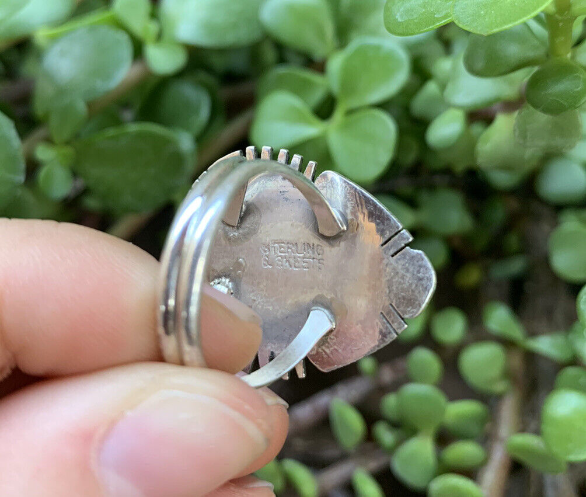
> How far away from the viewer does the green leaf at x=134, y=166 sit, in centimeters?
approximately 12.1 cm
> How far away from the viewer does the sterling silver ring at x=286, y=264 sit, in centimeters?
approximately 10.1 cm
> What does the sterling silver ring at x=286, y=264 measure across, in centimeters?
approximately 2.7 cm
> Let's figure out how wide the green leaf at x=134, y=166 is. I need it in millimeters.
approximately 13 mm
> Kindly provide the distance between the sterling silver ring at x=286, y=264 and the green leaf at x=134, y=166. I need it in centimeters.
approximately 3.3 cm
